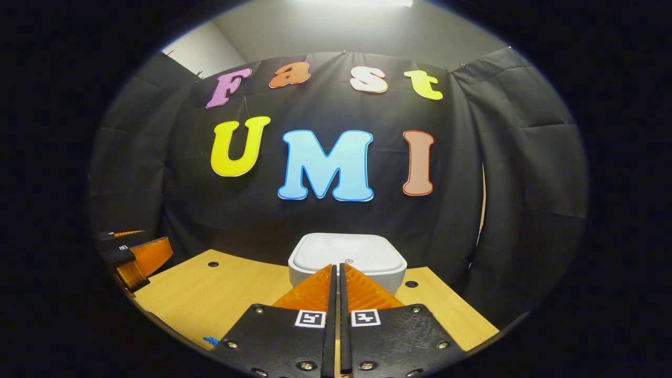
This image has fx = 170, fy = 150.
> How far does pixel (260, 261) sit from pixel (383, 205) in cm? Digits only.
63.1
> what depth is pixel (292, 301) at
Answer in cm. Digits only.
8.3
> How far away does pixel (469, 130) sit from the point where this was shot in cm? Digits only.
56.7
